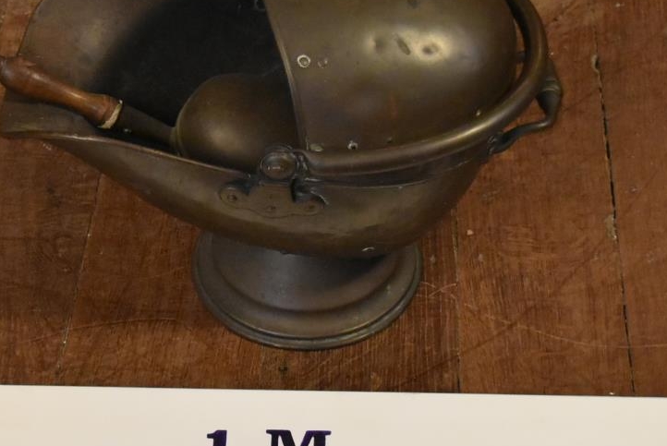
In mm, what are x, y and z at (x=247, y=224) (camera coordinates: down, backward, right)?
(2, -1081, -71)

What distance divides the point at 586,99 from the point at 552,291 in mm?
278

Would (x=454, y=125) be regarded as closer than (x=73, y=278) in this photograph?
Yes

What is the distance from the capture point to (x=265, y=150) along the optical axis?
40.4 inches

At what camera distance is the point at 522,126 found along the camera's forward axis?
3.53 ft

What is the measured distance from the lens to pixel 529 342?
1251mm

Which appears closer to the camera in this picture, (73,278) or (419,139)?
(419,139)

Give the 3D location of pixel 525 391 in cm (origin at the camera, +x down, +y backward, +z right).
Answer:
(15, -121, 17)

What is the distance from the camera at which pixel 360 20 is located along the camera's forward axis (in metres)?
0.97

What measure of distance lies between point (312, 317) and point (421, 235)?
0.51ft

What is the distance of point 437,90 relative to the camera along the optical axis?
98 centimetres

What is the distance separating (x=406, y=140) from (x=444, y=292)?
329mm

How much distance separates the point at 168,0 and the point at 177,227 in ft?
0.81

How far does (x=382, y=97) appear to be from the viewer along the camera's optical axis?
97 cm

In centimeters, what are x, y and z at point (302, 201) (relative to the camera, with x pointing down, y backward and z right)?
(-2, -104, -2)

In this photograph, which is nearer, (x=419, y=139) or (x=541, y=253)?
(x=419, y=139)

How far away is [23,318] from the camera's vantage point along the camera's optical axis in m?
1.26

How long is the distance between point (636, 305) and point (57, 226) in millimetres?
578

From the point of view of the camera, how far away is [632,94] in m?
1.48

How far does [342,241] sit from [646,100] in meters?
0.53

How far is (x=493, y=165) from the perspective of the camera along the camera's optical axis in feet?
4.62
